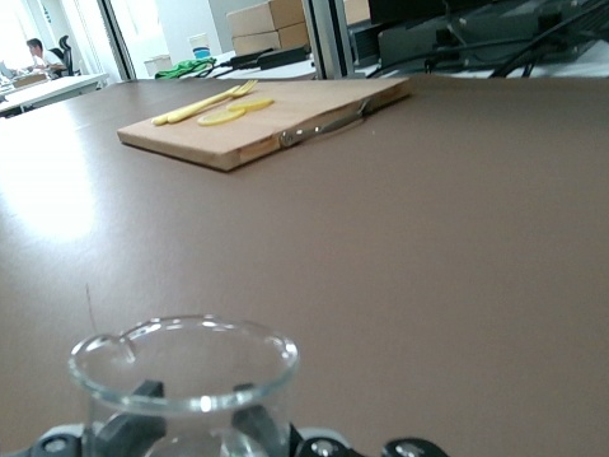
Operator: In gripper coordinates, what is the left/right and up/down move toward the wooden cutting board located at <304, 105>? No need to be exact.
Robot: The gripper should go 9 centimetres right and 15 centimetres up.
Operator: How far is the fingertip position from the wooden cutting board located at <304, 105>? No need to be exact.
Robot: 43 centimetres away.
